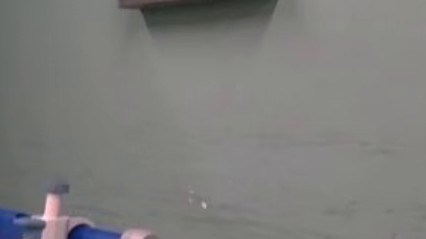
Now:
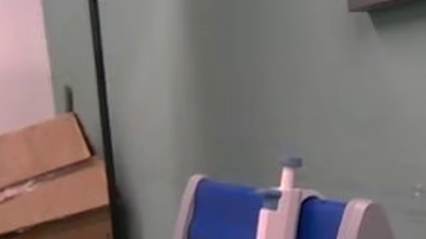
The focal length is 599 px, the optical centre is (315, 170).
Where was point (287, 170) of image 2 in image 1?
[52, 197]
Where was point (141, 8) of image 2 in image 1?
out of view
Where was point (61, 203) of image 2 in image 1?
out of view
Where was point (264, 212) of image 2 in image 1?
out of view
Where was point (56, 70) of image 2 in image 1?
out of view
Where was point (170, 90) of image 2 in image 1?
out of view
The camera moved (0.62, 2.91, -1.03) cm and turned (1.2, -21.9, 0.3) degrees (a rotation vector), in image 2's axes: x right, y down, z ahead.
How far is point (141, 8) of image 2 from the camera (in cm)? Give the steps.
In image 1: out of view, so can't triangulate
Estimated depth ≈ 160.0 cm
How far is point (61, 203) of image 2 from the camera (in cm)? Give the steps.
In image 1: out of view, so can't triangulate
Estimated depth ≈ 168.9 cm
